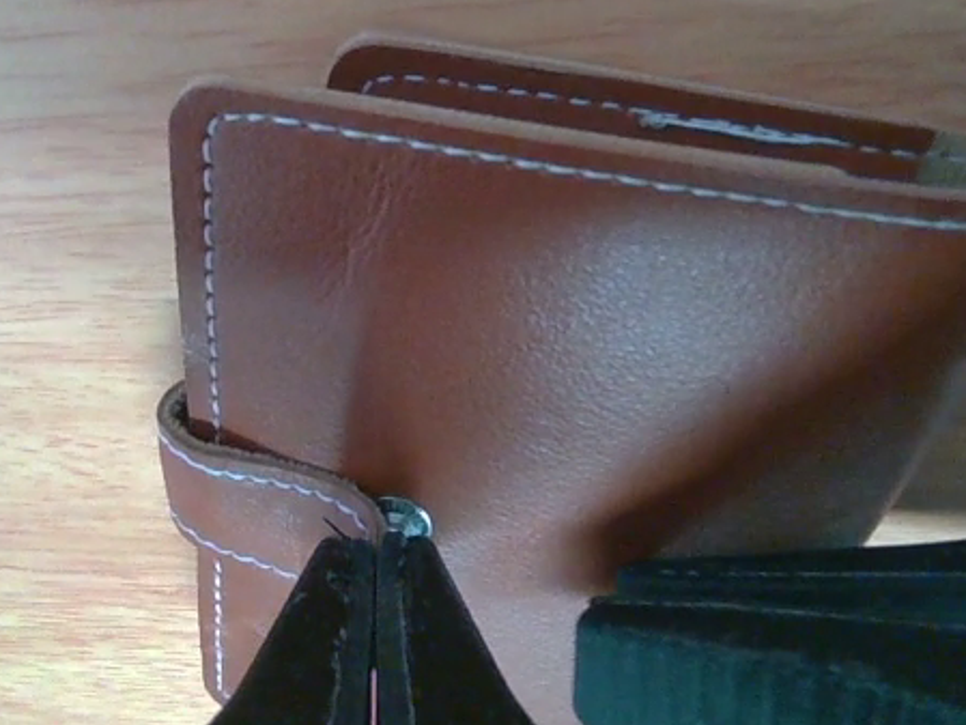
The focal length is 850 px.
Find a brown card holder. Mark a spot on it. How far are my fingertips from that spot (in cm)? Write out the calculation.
Where the fingertips would meet: at (375, 582), depth ≈ 9.5 cm
Brown card holder: at (614, 317), depth ≈ 8.3 cm
Forward = object depth − fingertip depth = 8.3 − 9.5 = -1.2 cm
Right of the fingertips ≈ 2.3 cm
Down from the fingertips ≈ -3.1 cm
Distance = √(forward² + right² + down²) = √((-1.2)² + 2.3² + (-3.1)²) = 4.0 cm
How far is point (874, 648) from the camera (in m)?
0.071
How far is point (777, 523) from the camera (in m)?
0.097
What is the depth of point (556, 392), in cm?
9.0
